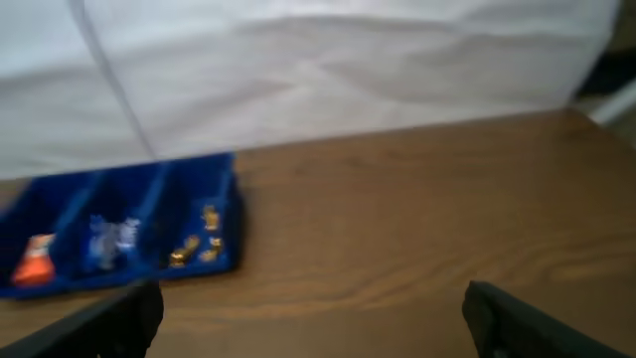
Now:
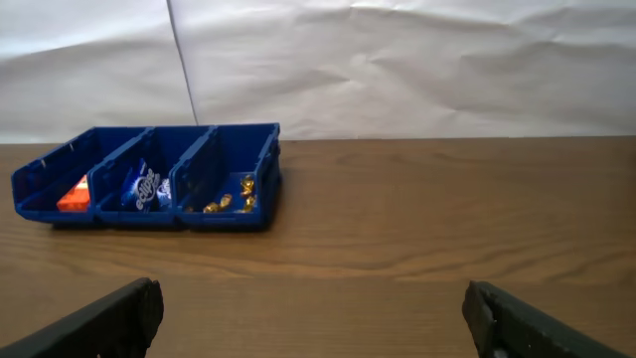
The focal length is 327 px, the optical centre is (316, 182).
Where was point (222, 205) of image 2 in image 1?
[188, 247]
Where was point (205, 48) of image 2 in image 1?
[138, 70]
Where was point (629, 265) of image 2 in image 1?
[547, 261]
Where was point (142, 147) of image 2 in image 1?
[93, 198]
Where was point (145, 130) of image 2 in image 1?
[94, 178]
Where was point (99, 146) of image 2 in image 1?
[44, 196]
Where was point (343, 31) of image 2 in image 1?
[284, 40]
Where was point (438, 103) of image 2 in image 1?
[386, 99]
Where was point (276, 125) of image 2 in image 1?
[230, 155]
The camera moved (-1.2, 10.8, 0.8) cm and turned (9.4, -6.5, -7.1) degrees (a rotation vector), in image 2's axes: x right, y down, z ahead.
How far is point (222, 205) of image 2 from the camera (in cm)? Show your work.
Same point in image 1: (188, 247)
Lens distortion: small
With the camera's turn undone = (188, 247) rotated by (-9.4, 6.5, 7.1) degrees = (214, 287)
Shift in y = 287 - 205 = 82 px
Pixels from centre = 287 - 182 = 105 px
Depth = (focal length * move down - pixels from centre * move ahead) / shift = (327 * 10.8 - 105 * 0.8) / 82 = (3531.6 - 84) / 82 = 3447.6 / 82 = 42.0 cm
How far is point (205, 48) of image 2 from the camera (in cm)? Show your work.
Same point in image 1: (138, 70)
Lens distortion: small
With the camera's turn undone = (138, 70) rotated by (-9.4, 6.5, 7.1) degrees = (200, 114)
Shift in y = 114 - 48 = 66 px
Pixels from centre = 114 - 182 = -68 px
Depth = (focal length * move down - pixels from centre * move ahead) / shift = (327 * 10.8 - (-68) * 0.8) / 66 = (3531.6 - (-54.4)) / 66 = 3586 / 66 = 54.3 cm
